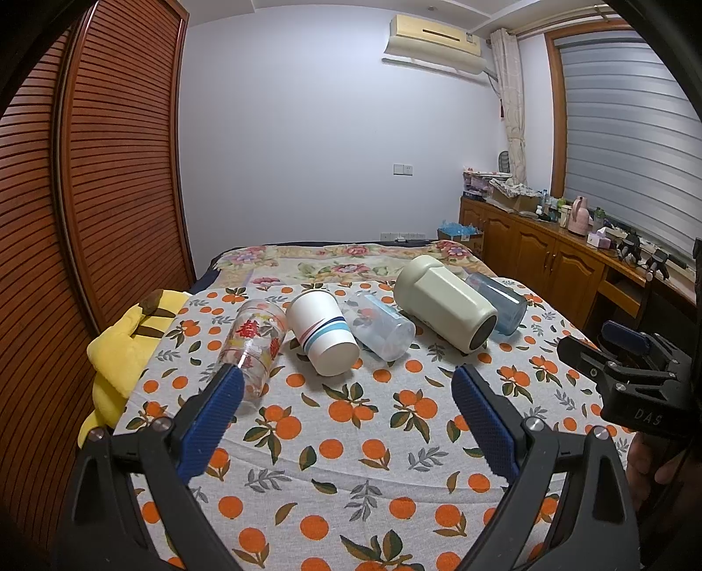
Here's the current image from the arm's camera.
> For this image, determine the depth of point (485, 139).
The camera depth at point (485, 139) is 79.4in.
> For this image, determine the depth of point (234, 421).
The camera depth at point (234, 421) is 8.7in.
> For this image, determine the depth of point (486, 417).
The camera depth at point (486, 417) is 3.0in.
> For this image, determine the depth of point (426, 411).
The camera depth at point (426, 411) is 9.6in.
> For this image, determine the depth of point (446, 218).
The camera depth at point (446, 218) is 92.6in.
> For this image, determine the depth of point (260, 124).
The camera depth at point (260, 124) is 68.1in.
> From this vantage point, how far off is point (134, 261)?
The camera is separated from point (134, 261) by 28.2in.
